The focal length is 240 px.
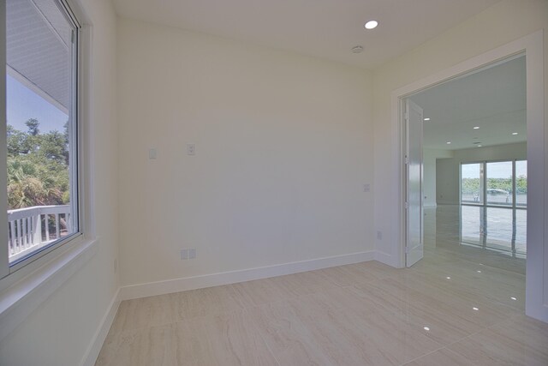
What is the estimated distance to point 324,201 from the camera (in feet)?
11.2

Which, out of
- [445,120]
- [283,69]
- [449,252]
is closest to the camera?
[283,69]

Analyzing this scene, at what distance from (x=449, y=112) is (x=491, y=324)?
5346 millimetres

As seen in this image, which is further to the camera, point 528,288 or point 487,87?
point 487,87

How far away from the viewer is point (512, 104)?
520cm

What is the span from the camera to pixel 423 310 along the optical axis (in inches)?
88.4

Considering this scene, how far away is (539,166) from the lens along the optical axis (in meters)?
2.05

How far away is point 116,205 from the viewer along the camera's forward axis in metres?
2.35

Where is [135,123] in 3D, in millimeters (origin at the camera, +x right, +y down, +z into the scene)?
(-1442, -625, 2506)

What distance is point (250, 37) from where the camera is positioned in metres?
2.86

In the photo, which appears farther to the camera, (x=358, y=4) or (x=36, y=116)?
(x=358, y=4)

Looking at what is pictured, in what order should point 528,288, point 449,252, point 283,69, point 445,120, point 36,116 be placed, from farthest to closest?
point 445,120 > point 449,252 > point 283,69 > point 528,288 > point 36,116

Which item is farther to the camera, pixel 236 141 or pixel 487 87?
pixel 487 87

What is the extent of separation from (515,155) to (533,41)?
11928 millimetres

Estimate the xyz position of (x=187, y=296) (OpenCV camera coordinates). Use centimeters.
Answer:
(-92, 120, 255)

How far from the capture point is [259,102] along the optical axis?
3.03 m

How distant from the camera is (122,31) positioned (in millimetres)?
2471

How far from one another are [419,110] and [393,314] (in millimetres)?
3049

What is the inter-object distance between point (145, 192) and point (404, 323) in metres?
2.75

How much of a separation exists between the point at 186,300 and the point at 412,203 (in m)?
3.19

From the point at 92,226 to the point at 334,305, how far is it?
218 centimetres

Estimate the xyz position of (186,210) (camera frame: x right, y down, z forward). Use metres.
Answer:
(-0.98, 0.31, 2.69)

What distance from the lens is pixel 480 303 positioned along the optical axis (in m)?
2.38
